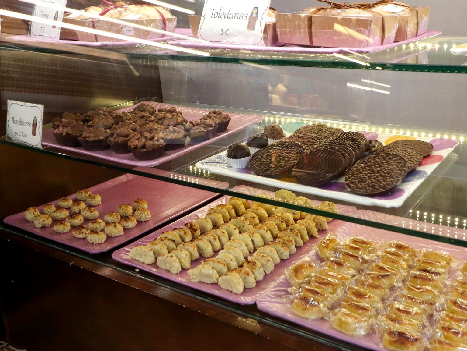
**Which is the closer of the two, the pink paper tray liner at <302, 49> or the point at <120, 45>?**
The pink paper tray liner at <302, 49>.

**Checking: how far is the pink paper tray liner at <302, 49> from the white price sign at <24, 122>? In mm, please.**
471mm.

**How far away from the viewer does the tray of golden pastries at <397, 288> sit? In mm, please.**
946mm.

